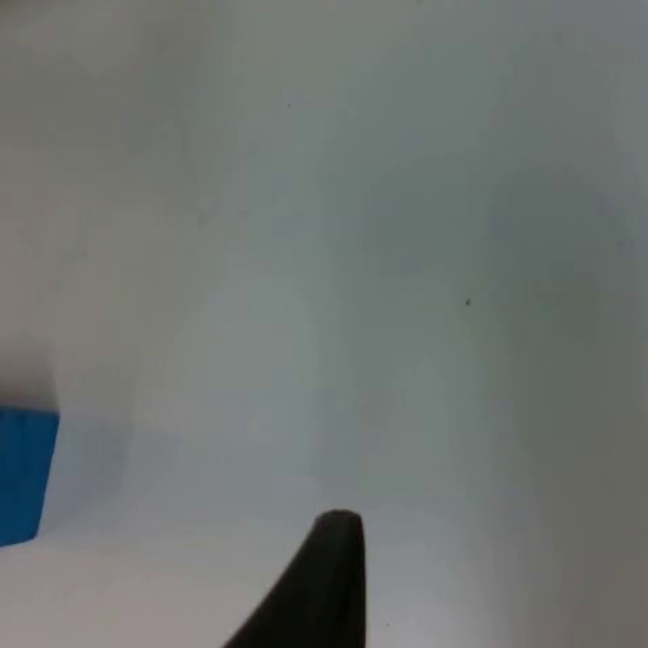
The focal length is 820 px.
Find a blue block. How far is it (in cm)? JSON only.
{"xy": [12, 442], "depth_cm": 30.2}
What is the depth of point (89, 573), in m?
0.32
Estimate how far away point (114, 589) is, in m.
0.32
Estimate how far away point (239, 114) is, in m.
0.35
